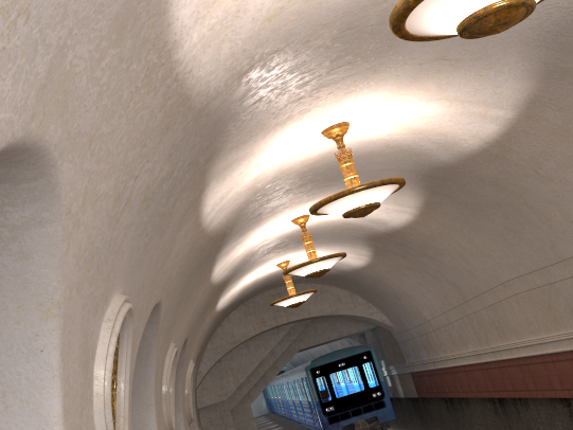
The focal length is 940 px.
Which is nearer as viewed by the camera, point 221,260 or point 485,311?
point 221,260

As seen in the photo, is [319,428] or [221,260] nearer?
[221,260]

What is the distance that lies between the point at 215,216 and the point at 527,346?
672cm

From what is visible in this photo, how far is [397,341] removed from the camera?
80.0 feet

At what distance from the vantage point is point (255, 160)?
9.14 meters

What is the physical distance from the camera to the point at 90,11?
3.48 meters

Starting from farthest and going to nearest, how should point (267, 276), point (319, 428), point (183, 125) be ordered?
point (319, 428), point (267, 276), point (183, 125)

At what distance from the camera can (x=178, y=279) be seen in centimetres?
1028

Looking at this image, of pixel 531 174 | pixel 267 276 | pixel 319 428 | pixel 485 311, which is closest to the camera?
pixel 531 174

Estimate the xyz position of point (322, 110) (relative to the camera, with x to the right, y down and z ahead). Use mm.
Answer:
(333, -962, 8738)

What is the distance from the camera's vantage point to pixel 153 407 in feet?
34.9

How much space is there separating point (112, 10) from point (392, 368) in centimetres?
2371

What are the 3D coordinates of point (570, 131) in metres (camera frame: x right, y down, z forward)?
(2.72, -0.79, 9.04)

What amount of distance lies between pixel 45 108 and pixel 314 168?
7.78m

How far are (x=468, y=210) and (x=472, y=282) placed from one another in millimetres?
3081

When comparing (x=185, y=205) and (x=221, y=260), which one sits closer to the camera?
(x=185, y=205)

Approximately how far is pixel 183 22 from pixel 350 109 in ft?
14.9

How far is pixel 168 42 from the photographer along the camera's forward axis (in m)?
4.65

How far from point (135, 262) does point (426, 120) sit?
162 inches

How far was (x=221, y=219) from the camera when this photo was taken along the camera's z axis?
10.5 meters

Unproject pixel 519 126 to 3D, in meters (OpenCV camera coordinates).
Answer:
(2.33, -0.88, 9.44)

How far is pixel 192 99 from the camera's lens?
578cm

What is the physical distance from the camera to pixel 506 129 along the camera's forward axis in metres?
9.63
